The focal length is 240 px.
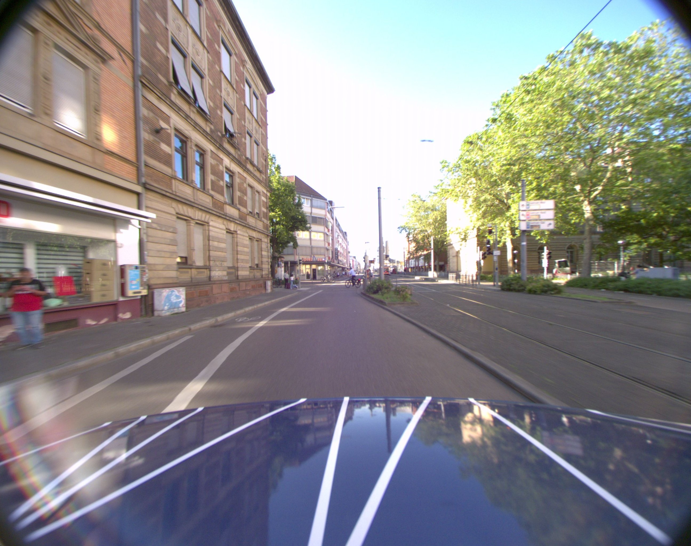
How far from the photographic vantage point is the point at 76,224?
21.6 feet

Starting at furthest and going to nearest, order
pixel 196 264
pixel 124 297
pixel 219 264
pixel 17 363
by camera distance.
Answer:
pixel 219 264 > pixel 196 264 > pixel 124 297 > pixel 17 363

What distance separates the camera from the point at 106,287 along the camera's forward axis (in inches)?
291

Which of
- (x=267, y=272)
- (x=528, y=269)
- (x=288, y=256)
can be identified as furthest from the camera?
(x=288, y=256)

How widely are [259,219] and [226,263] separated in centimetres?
601

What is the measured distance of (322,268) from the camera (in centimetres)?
4850

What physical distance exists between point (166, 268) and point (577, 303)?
16173mm

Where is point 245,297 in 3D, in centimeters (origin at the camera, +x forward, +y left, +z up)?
(1533, 640, -136)

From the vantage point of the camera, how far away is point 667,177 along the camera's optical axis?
48.3 feet

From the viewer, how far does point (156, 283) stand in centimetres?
907

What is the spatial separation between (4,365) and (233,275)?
33.7 feet

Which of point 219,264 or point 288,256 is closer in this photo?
point 219,264

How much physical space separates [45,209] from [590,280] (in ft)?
88.8

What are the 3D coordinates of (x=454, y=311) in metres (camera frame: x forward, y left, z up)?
(8.28, -3.66, -1.23)

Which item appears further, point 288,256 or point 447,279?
point 288,256

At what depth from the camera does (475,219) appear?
1164 inches

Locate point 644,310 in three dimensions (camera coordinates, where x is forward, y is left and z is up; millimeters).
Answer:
(7722, -9477, -1117)

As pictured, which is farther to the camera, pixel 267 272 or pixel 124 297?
pixel 267 272

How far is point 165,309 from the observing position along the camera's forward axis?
8.85 m

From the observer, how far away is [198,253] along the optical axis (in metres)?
11.9

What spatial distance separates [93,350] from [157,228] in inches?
208

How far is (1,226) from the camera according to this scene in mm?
5246

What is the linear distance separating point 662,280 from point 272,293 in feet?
77.5
